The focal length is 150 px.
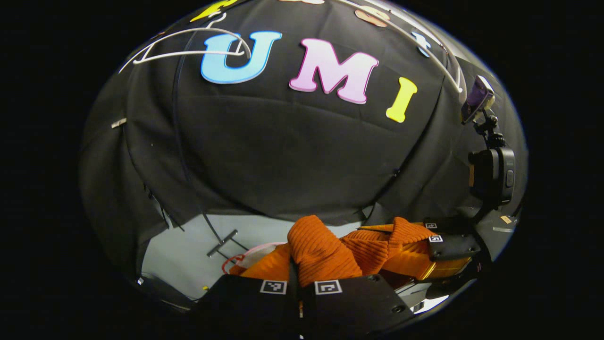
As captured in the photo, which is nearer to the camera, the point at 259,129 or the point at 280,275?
the point at 280,275

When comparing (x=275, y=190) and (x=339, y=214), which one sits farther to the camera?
(x=339, y=214)

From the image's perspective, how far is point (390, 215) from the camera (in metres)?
0.774

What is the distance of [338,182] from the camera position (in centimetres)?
79.6

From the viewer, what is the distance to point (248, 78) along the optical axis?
0.425 m

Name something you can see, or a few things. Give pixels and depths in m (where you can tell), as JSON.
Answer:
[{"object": "orange ribbed garment", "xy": [321, 252]}, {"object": "pale grey floor", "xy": [188, 255], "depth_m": 0.618}]

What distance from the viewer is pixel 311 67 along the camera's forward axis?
0.436 m

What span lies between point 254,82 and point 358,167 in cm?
65.2

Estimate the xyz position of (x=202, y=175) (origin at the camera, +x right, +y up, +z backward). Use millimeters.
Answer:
(-595, -24, -770)

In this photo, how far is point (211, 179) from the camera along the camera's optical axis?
78.0 cm

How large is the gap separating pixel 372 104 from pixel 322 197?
2.058ft

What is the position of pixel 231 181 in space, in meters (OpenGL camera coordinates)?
(-0.390, -0.055, -0.775)

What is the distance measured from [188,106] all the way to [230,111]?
0.788ft

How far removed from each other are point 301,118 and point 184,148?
2.187 ft

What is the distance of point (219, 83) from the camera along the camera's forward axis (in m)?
0.420

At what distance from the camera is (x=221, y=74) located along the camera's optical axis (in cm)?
39.8

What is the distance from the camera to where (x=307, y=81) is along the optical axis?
1.542 feet

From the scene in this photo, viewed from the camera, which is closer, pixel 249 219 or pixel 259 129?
pixel 259 129
